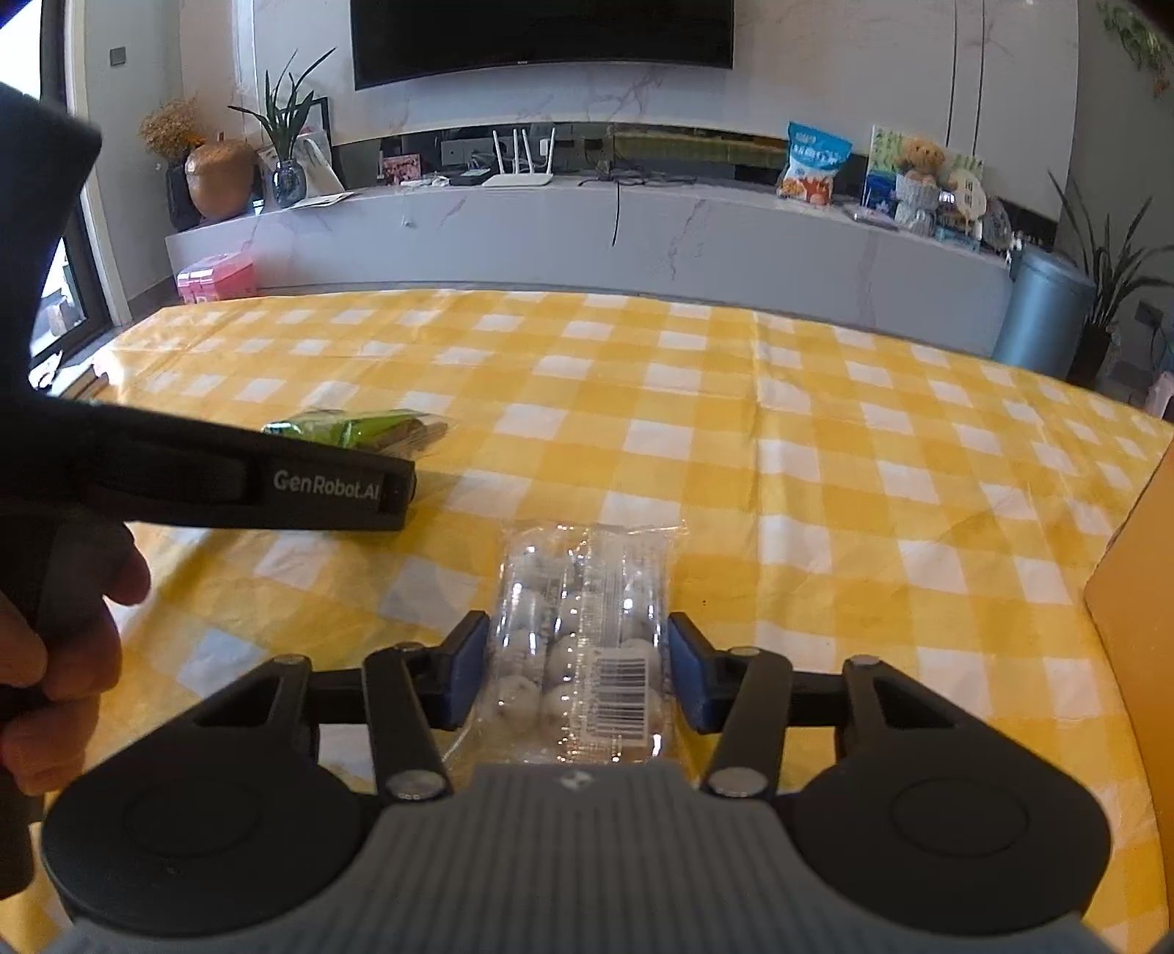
Any idea how wide the barcode is?
0.014m
How far does the camera sit from the barcode?
0.123m
